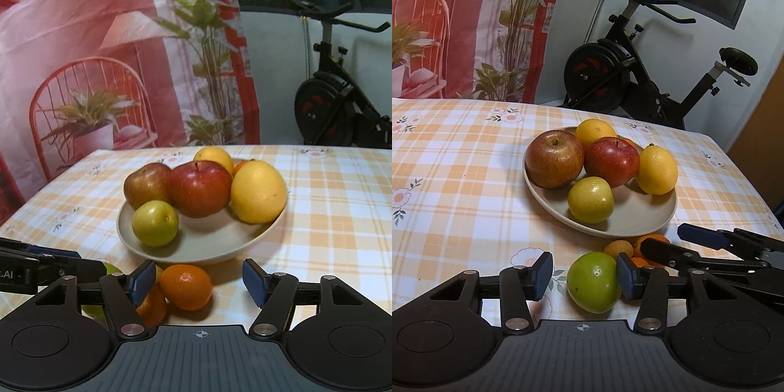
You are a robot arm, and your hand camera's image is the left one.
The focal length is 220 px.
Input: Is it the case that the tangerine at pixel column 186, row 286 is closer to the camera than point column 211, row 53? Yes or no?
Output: Yes
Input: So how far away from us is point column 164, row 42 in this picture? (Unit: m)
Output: 0.667 m, roughly.
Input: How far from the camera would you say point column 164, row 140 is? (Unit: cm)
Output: It's roughly 83.3 cm from the lens.
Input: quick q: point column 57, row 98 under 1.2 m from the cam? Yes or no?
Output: Yes
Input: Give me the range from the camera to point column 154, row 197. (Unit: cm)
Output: 25.1 cm from the camera.
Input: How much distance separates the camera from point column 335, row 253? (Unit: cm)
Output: Around 17.3 cm.
